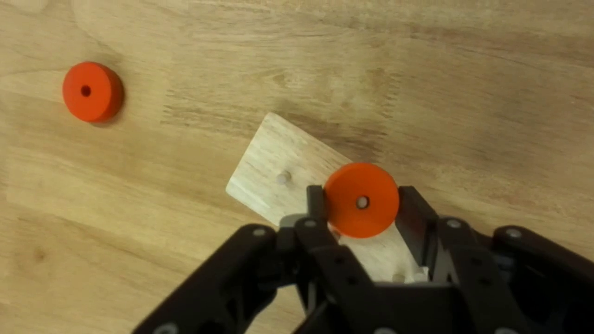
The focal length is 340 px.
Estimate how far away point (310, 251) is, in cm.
10.4
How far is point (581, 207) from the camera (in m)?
0.173
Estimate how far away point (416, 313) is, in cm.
8.5
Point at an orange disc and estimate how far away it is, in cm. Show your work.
Location: (359, 188)
Edges: (357, 163), (367, 237)
Size in the image = √((367 - 357)² + (237 - 163)²) = 75 px
Real size ≈ 3.6 cm
Depth = focal length × real size / size in the image = 340 × 3.6 / 75 = 16.3 cm
